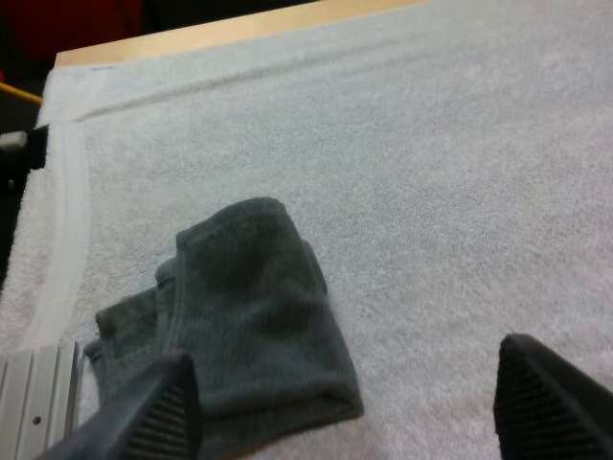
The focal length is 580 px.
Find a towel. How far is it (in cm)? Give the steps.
Location: (250, 315)
Opposite edges: (96, 376), (326, 300)
Apparent span = √((326 − 96)² + (376 − 300)²) = 242 px
Physical span ≈ 17.1 cm
Depth = focal length × physical span / apparent span = 580 × 17.1 / 242 = 41.0 cm
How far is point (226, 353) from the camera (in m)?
0.38
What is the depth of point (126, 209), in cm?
53.6
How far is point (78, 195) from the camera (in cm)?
55.7
